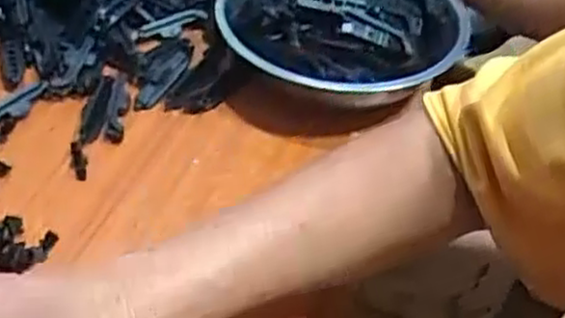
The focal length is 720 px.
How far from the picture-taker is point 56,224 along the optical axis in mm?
488

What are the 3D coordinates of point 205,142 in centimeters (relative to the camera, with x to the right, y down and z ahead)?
(-6.0, -1.3, 56.6)

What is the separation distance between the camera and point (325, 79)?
538 mm

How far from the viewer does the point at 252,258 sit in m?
0.380

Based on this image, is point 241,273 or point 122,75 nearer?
point 241,273

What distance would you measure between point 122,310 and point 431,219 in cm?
17.2

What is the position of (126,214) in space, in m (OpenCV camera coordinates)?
(-0.110, 0.039, 0.505)

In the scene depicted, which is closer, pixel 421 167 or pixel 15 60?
pixel 421 167

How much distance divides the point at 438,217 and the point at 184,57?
0.928 feet

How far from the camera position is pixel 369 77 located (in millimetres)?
563

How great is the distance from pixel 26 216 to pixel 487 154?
0.304 m

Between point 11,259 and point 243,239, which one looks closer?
point 243,239

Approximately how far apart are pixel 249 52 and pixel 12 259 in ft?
0.750

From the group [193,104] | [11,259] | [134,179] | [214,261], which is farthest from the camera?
[193,104]

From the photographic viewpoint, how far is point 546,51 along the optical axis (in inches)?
14.40

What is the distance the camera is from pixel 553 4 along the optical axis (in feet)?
2.224

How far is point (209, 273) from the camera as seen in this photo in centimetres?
37.4

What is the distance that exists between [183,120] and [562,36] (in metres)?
0.308

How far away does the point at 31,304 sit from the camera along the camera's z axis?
35.7 centimetres

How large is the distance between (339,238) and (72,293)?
0.470 feet

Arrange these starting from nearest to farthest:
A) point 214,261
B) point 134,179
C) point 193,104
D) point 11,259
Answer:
point 214,261 → point 11,259 → point 134,179 → point 193,104

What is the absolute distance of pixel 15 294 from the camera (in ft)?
1.168

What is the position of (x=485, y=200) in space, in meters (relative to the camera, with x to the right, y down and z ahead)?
(0.106, 0.022, 0.389)
